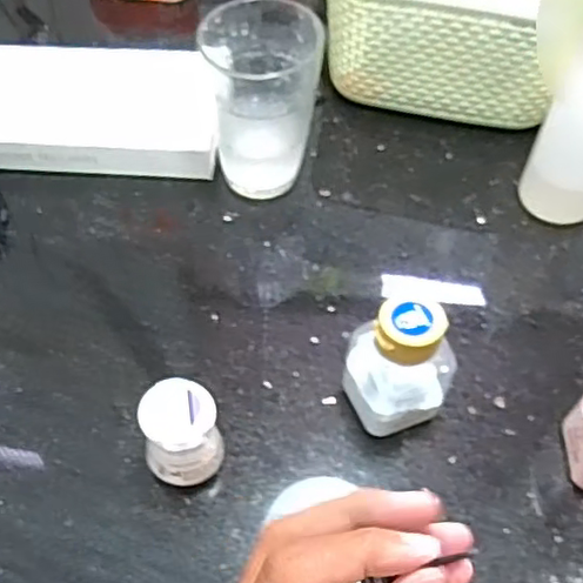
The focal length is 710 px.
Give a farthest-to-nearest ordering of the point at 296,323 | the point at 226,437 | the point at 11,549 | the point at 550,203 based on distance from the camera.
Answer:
the point at 550,203, the point at 296,323, the point at 226,437, the point at 11,549

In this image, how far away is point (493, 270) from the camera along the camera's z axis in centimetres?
43.5

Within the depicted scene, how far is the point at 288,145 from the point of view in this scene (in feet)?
1.459

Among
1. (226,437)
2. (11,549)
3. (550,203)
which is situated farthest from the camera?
(550,203)

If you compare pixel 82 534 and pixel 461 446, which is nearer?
pixel 82 534

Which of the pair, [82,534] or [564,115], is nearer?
[82,534]

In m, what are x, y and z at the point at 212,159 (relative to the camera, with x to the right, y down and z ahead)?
(-0.052, -0.080, 0.470)

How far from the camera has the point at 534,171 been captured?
0.448 metres

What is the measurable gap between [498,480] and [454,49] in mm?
263

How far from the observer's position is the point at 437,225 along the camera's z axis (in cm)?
45.6

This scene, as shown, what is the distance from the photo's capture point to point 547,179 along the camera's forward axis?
445mm

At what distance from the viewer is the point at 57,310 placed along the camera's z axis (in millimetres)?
409

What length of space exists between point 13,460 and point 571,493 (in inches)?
11.06

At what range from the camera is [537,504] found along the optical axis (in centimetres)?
34.4

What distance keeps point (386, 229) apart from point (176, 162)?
0.456 feet

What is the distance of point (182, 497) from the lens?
1.114 feet

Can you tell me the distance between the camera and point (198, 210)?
0.459 meters

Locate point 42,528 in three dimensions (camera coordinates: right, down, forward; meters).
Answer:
(-0.121, 0.116, 0.326)

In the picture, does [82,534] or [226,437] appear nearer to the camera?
[82,534]

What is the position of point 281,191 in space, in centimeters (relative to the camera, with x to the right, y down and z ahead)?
(-0.8, -6.0, 46.9)

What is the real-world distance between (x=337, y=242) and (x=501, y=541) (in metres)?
0.199

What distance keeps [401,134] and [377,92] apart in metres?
0.031

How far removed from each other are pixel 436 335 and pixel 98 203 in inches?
9.62
